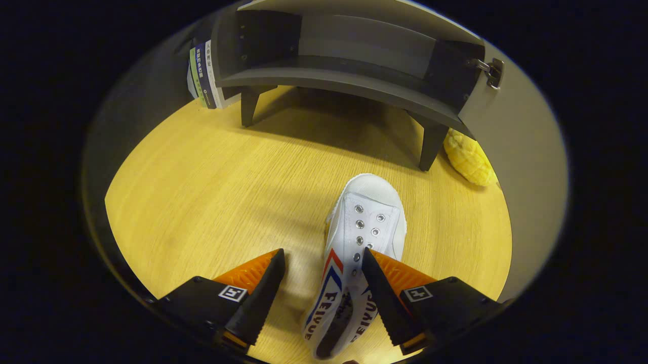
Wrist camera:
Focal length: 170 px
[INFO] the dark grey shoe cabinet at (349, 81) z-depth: 0.146 m
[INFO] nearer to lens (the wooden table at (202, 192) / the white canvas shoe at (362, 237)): the white canvas shoe
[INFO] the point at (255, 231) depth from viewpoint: 0.178 m
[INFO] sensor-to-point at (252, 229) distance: 0.179 m
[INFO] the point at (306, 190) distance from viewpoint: 0.211 m
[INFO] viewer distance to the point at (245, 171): 0.223 m
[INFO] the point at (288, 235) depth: 0.178 m
